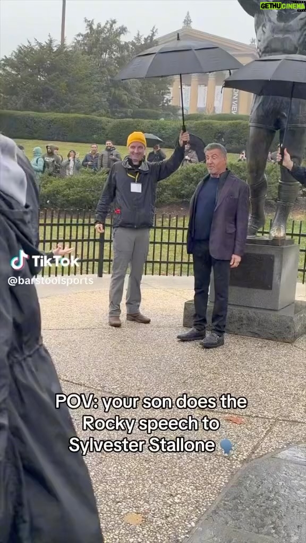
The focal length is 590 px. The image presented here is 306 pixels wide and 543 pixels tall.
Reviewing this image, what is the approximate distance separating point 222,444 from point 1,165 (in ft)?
8.43

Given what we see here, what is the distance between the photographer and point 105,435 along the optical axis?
3.63m

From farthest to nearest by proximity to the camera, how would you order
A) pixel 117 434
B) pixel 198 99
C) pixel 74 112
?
1. pixel 198 99
2. pixel 74 112
3. pixel 117 434

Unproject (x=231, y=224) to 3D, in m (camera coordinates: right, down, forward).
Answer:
(0.73, -0.44, 5.48)

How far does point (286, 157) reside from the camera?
5352mm

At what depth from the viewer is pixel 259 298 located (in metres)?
6.05

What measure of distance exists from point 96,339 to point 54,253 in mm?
3575

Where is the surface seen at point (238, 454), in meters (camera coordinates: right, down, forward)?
(0.50, 1.07, 3.42)

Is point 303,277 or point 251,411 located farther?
point 303,277

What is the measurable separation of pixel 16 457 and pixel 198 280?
4.53 meters

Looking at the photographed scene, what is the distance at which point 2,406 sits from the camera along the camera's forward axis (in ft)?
4.08

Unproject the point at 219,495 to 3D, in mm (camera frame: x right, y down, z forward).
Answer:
(330, 1111, 2912)

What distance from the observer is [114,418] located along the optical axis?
12.7 ft

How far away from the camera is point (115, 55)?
153 ft

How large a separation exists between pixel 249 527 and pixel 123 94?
41.5 meters

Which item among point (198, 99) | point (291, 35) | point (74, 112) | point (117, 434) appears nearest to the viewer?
point (117, 434)

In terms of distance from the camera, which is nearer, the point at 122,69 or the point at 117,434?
the point at 117,434

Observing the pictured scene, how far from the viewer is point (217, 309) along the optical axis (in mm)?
5629

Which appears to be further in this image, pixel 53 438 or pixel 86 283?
pixel 86 283

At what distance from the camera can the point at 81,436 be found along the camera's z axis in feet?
11.9

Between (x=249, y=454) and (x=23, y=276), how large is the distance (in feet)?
8.12

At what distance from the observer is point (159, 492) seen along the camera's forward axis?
2.92 meters

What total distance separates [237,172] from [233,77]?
13.2 m
